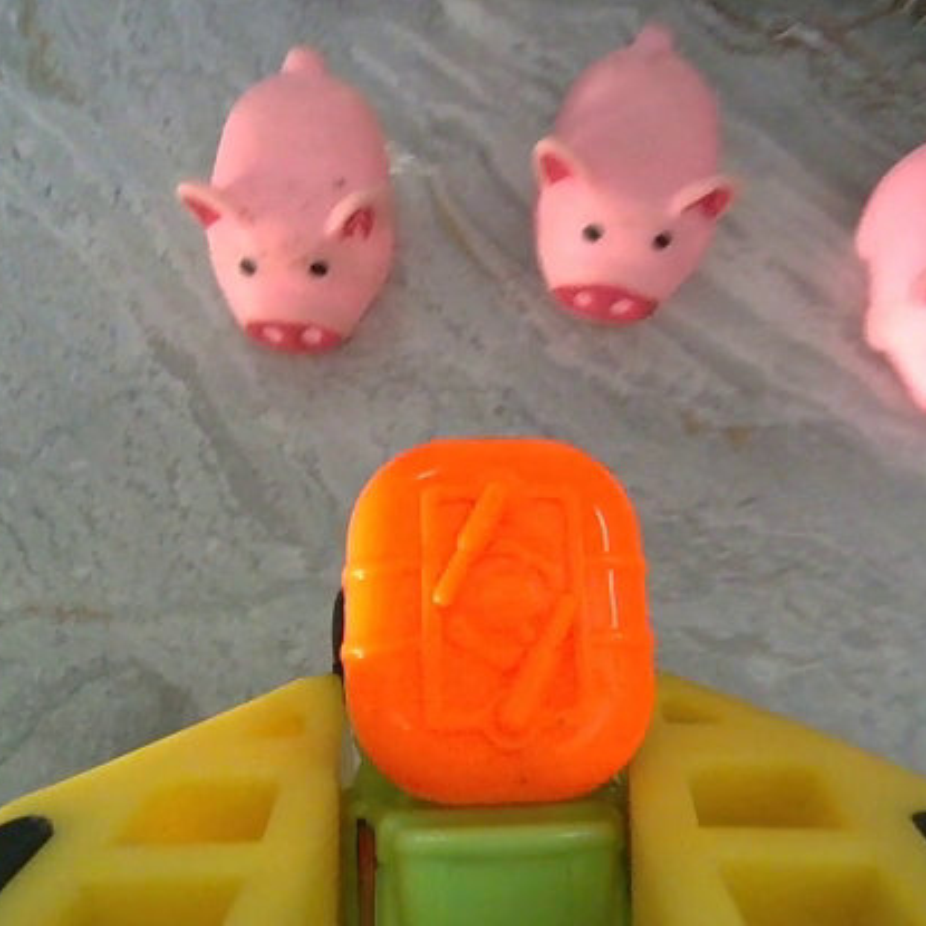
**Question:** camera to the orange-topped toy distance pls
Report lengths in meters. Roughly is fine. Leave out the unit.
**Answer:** 0.07

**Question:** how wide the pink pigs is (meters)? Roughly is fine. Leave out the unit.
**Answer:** 0.03

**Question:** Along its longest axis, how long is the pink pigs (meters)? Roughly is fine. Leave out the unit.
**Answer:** 0.05

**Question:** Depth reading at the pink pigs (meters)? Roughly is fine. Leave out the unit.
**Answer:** 0.14

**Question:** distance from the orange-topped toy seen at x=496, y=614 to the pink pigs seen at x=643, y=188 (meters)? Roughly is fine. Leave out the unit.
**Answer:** 0.09

